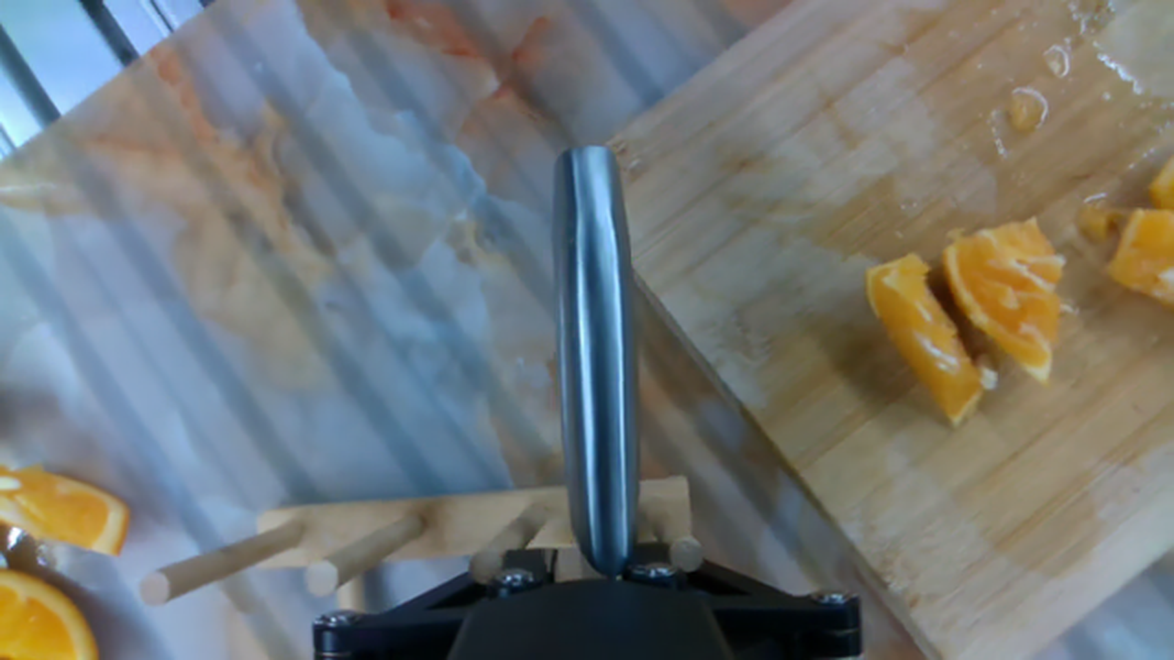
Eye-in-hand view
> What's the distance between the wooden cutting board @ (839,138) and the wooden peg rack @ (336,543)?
23.2cm
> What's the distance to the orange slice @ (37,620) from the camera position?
28.9cm
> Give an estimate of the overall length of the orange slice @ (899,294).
5.9cm
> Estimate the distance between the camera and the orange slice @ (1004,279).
27.3cm
